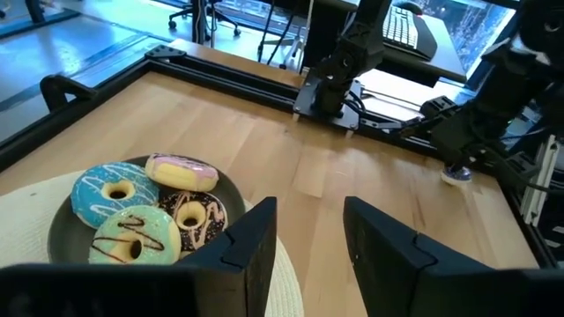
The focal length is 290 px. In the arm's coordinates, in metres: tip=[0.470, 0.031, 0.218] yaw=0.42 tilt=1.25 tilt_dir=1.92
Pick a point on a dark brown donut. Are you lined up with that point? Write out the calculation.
Dark brown donut: pixel (195, 208)
Going straight down, the gripper lands: below the picture
Gap right in the picture ≈ -0.073 m
Gap up in the picture ≈ 0.140 m
Picture right, in the arm's axes = (cos(yaw), sin(yaw)) = (cos(0.42), sin(0.42)) = (0.913, 0.408)
Picture up, in the arm's axes = (-sin(yaw), cos(yaw)) = (-0.408, 0.913)
Move = gap right × picture right + gap up × picture up = -0.073 × (0.913, 0.408) + 0.140 × (-0.408, 0.913) = (-0.124, 0.098) m
Goal = tip + move = (0.470, 0.031) + (-0.124, 0.098) = (0.346, 0.129) m
Distance to move = √((-0.124)² + 0.098²) = 0.158 m
Lined up (within 0.02 m)? 0.158 ≥ 0.02, so no
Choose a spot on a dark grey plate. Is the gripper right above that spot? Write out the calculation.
Dark grey plate: pixel (71, 234)
Going straight down, the gripper lands: below the picture
Gap right in the picture ≈ -0.188 m
Gap up in the picture ≈ 0.101 m
Picture right, in the arm's axes = (cos(yaw), sin(yaw)) = (cos(0.42), sin(0.42)) = (0.913, 0.408)
Picture up, in the arm's axes = (-sin(yaw), cos(yaw)) = (-0.408, 0.913)
Move = gap right × picture right + gap up × picture up = -0.188 × (0.913, 0.408) + 0.101 × (-0.408, 0.913) = (-0.213, 0.016) m
Goal = tip + move = (0.470, 0.031) + (-0.213, 0.016) = (0.257, 0.047) m
Distance to move = √((-0.213)² + 0.016²) = 0.214 m
Lined up (within 0.02 m)? 0.214 ≥ 0.02, so no
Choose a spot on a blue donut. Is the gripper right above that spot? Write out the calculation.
Blue donut: pixel (115, 187)
Going straight down, the gripper lands: below the picture
Gap right in the picture ≈ -0.163 m
Gap up in the picture ≈ 0.150 m
Picture right, in the arm's axes = (cos(yaw), sin(yaw)) = (cos(0.42), sin(0.42)) = (0.913, 0.408)
Picture up, in the arm's axes = (-sin(yaw), cos(yaw)) = (-0.408, 0.913)
Move = gap right × picture right + gap up × picture up = -0.163 × (0.913, 0.408) + 0.150 × (-0.408, 0.913) = (-0.210, 0.070) m
Goal = tip + move = (0.470, 0.031) + (-0.210, 0.070) = (0.260, 0.101) m
Distance to move = √((-0.210)² + 0.070²) = 0.221 m
Lined up (within 0.02 m)? 0.221 ≥ 0.02, so no
